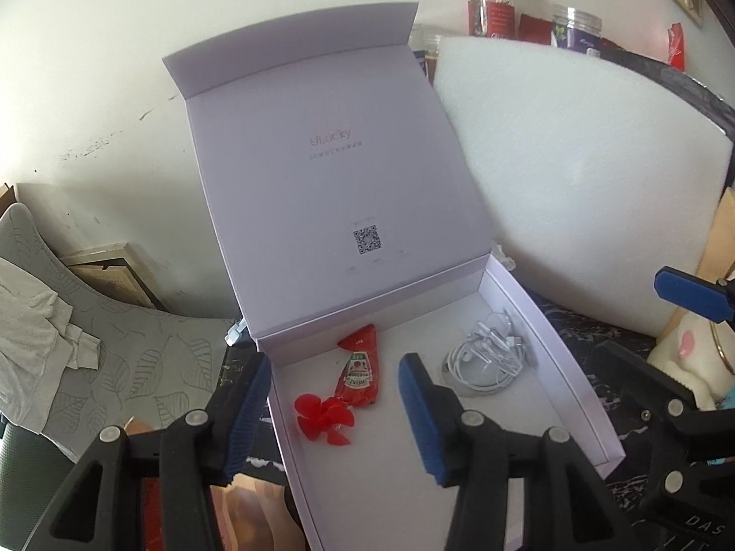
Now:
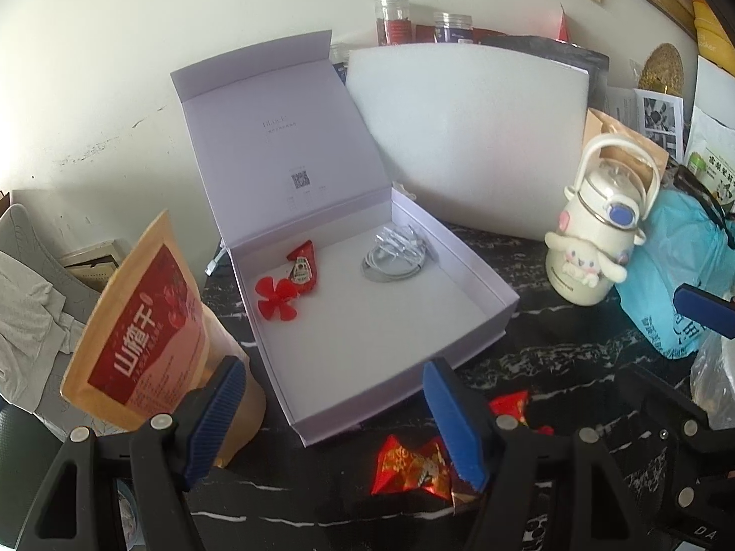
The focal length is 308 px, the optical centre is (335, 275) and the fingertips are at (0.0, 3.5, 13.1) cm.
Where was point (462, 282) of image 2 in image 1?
[562, 408]
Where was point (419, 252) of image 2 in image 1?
[516, 359]
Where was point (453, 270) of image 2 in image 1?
[553, 389]
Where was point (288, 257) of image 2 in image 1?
[340, 344]
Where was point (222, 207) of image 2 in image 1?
[243, 275]
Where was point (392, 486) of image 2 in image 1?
out of view
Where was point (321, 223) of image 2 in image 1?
[390, 304]
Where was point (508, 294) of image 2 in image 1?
[613, 447]
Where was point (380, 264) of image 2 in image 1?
[465, 371]
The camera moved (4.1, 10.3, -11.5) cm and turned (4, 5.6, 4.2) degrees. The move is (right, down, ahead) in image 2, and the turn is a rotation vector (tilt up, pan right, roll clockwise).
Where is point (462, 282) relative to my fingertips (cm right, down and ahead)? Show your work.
Same point in image 1: (562, 408)
Lens distortion: too large to triangulate
Depth ~ 31.7 cm
Right of the camera ~ 13.8 cm
Down from the camera ~ 0.8 cm
From the fingertips = (right, down, depth) - fingertips = (13.8, 0.8, 31.7) - (0.0, 3.5, 13.1) = (13.8, -2.7, 18.6) cm
Between the fingers? no
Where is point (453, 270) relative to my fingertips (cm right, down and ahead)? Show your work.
Same point in image 1: (553, 389)
Lens distortion: too large to triangulate
Depth ~ 32.5 cm
Right of the camera ~ 13.1 cm
Down from the camera ~ -0.5 cm
From the fingertips = (right, down, depth) - fingertips = (13.1, -0.5, 32.5) - (0.0, 3.5, 13.1) = (13.1, -4.0, 19.4) cm
Between the fingers? no
